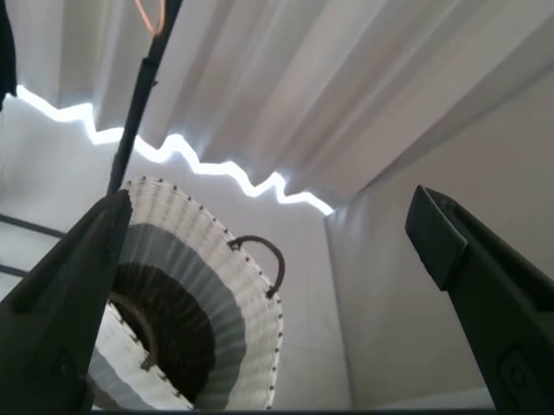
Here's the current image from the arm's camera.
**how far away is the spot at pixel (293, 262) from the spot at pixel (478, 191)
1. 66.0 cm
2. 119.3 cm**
1

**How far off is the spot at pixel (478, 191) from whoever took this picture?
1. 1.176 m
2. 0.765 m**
1

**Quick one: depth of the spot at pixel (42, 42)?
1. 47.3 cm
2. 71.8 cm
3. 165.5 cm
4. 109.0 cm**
4

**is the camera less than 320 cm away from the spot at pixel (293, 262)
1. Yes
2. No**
1

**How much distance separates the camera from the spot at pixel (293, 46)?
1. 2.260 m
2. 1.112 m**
2

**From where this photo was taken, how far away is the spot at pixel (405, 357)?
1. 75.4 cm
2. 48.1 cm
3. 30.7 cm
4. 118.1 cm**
4

